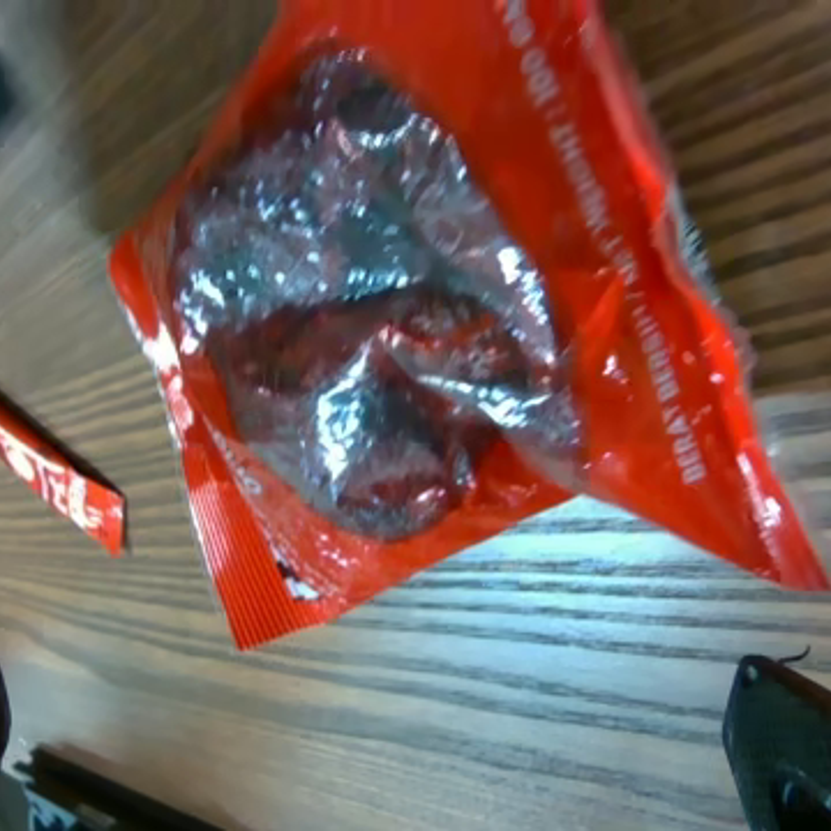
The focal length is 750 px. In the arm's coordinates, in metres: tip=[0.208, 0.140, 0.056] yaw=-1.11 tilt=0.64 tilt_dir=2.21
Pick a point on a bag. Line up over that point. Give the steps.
Bag: at (421, 347)
Spot straight below the gripper: (533, 506)
Error right in the picture ~ -0.016 m
Error up in the picture ~ 0.030 m
Picture right, in the arm's axes = (cos(yaw), sin(yaw)) = (cos(-1.11), sin(-1.11)) = (0.445, -0.896)
Picture up, in the arm's axes = (-sin(yaw), cos(yaw)) = (0.896, 0.445)
Move = error right * picture right + error up * picture up = -0.016 * (0.445, -0.896) + 0.030 * (0.896, 0.445) = (0.020, 0.028) m
Target = tip + move = (0.208, 0.140) + (0.020, 0.028) = (0.228, 0.168) m
Distance to move = sqrt(0.020**2 + 0.028**2) = 0.034 m
Lined up before moving (within 0.02 m)? 0.034 >= 0.02, so no
